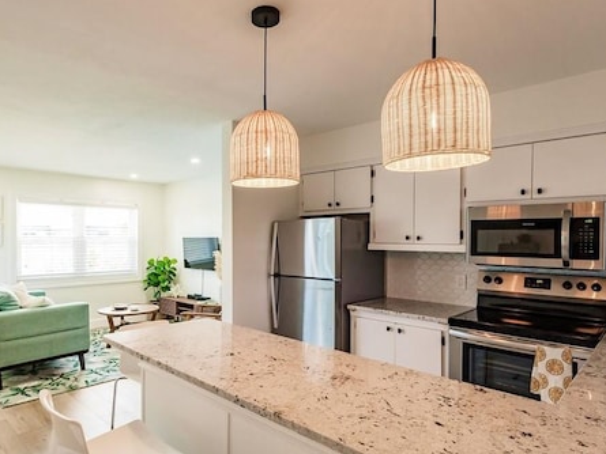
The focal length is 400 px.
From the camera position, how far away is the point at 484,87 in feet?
4.06

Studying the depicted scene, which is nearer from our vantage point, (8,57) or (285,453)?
(285,453)

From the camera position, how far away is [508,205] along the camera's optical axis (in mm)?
2938

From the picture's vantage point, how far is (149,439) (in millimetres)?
1525

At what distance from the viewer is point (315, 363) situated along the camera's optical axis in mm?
1594

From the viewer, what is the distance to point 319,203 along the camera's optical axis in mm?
3890

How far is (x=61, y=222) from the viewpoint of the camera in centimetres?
578

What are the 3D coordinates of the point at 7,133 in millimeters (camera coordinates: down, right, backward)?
(-888, -2813, -3550)

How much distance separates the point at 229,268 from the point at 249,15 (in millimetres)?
2047

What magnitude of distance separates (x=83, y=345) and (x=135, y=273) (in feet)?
8.60

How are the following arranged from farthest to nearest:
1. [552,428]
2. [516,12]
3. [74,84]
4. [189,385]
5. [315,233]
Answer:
1. [315,233]
2. [74,84]
3. [516,12]
4. [189,385]
5. [552,428]

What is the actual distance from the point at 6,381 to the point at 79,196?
10.2 ft

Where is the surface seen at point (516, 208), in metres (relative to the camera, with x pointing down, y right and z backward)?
(-0.12, 1.41, -2.90)

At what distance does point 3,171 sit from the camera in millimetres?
5129

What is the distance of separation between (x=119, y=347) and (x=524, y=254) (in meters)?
2.60

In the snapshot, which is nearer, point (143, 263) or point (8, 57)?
point (8, 57)

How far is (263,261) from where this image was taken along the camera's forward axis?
365 centimetres

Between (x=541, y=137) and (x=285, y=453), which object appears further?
(x=541, y=137)

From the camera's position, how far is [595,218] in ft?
8.66

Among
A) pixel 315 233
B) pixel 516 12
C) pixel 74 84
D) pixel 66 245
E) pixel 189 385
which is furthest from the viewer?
pixel 66 245

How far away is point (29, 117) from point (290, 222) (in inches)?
92.4

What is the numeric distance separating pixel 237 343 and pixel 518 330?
1724 mm

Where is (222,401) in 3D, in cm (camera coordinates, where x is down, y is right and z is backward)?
(64, -30, -141)
